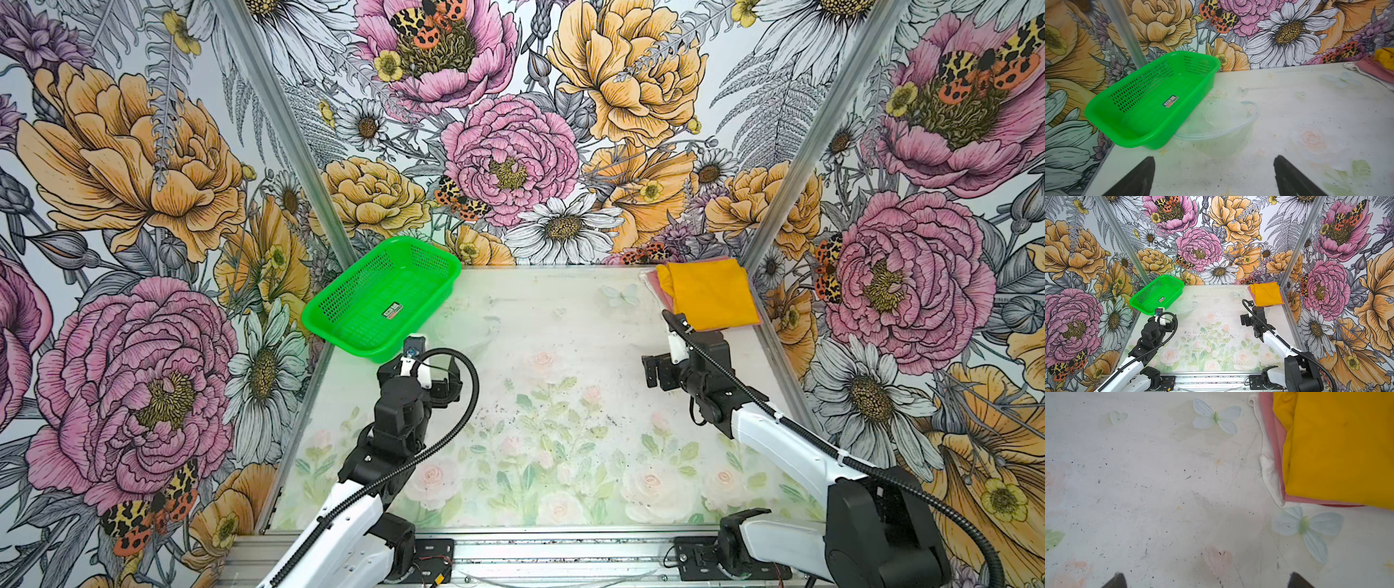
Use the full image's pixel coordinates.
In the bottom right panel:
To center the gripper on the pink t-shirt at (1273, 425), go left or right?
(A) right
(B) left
(A) right
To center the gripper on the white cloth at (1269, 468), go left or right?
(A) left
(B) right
(B) right
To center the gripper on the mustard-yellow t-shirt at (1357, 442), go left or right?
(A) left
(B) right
(B) right
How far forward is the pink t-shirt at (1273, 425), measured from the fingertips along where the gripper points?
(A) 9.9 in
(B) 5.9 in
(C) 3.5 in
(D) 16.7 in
(A) 9.9 in
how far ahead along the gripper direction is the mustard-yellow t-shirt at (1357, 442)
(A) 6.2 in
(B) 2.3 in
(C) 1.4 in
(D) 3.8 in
(A) 6.2 in
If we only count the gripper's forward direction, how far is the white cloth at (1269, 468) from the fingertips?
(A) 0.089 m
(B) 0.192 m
(B) 0.192 m
